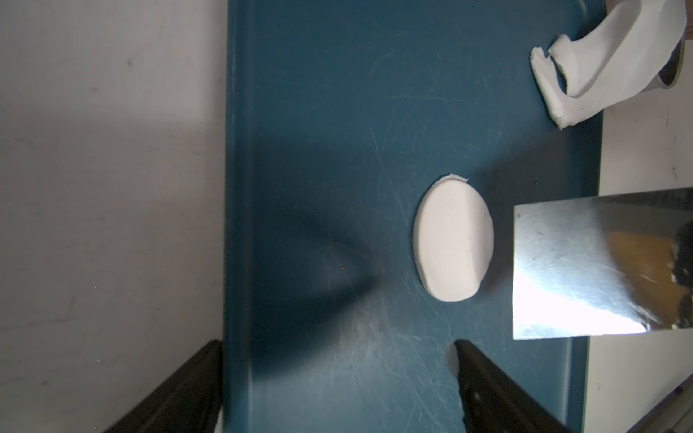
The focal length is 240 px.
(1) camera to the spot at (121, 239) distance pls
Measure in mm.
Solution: 85
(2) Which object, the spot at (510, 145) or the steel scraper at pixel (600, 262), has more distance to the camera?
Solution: spot at (510, 145)
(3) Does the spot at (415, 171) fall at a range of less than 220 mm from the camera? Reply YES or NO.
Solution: YES
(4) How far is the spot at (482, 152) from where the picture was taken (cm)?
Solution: 14.7
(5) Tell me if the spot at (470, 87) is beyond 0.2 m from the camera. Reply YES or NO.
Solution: NO
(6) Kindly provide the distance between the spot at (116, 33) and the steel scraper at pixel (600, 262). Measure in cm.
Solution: 22.0
